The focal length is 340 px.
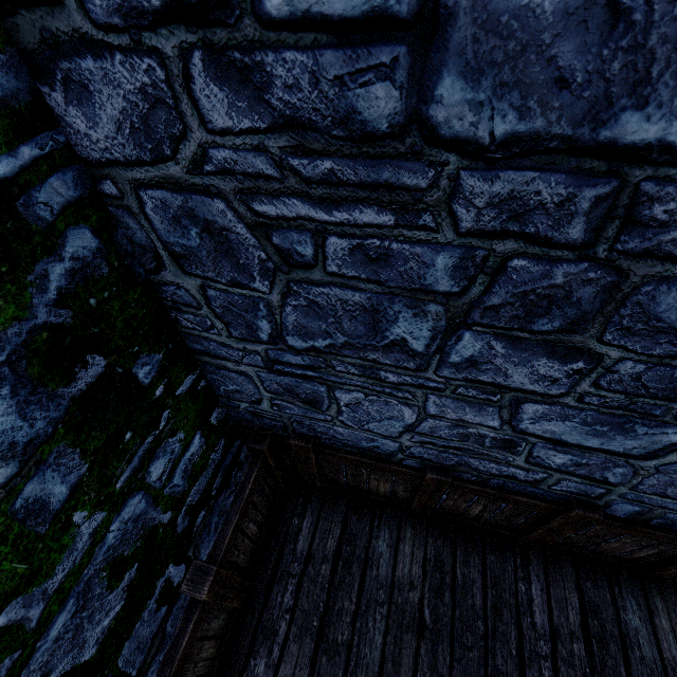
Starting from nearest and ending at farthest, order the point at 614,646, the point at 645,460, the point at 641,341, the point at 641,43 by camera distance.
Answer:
1. the point at 641,43
2. the point at 641,341
3. the point at 645,460
4. the point at 614,646

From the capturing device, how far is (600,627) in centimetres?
264

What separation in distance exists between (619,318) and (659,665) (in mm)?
3157

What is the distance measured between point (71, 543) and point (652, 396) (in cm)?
252

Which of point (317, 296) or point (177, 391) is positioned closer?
point (317, 296)

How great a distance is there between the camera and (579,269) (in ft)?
3.45

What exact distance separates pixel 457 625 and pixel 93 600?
2.57 meters

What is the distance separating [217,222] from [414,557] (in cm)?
313

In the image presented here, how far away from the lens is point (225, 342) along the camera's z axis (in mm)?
1891

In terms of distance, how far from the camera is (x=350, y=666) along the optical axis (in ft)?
8.35

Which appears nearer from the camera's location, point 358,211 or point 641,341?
point 358,211

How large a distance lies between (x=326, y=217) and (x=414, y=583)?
3094 mm

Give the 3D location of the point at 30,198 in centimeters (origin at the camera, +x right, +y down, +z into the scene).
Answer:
(-100, -45, 109)

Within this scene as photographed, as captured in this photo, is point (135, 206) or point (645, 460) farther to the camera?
point (645, 460)

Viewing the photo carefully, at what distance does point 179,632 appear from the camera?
196 centimetres

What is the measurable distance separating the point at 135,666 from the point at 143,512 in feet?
3.50

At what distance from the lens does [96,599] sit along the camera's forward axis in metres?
1.67

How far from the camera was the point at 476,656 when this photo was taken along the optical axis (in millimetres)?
2561

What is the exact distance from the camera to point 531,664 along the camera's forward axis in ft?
8.27

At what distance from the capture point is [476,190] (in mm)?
959

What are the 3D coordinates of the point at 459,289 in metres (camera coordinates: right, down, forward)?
(0.44, -0.18, 1.22)

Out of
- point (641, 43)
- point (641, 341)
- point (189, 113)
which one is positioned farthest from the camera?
point (641, 341)

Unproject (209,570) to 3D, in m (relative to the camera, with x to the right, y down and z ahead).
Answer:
(-0.78, 1.41, 2.06)
